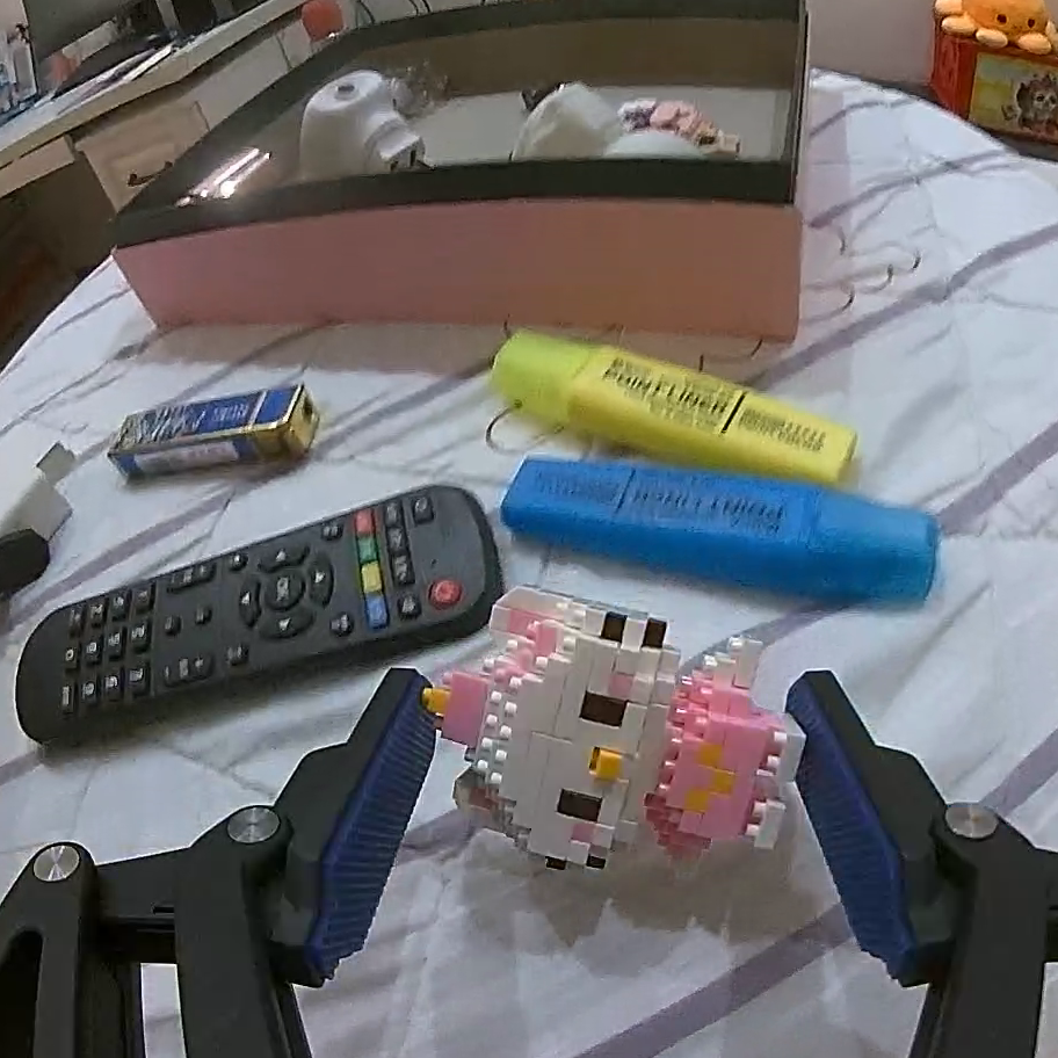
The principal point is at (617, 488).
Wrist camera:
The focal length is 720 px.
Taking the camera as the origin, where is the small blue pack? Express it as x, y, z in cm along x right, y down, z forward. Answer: (-12.1, -2.4, 20.1)
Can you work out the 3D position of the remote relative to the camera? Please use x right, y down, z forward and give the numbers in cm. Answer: (-8.4, 2.7, 16.0)
